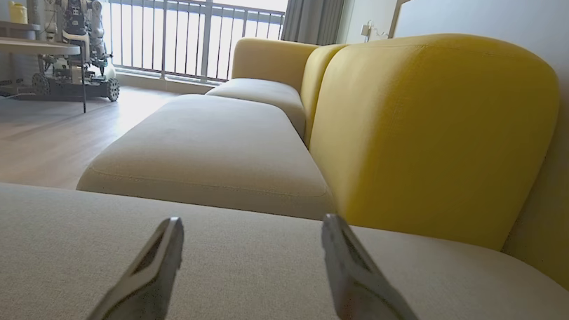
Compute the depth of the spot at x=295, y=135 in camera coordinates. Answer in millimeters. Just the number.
1200
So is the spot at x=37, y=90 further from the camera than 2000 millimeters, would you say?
yes
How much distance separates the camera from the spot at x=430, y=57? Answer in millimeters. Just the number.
649
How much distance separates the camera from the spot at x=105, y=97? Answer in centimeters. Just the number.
300
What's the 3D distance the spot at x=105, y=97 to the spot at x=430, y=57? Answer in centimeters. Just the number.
302
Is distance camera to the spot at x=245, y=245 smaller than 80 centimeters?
yes
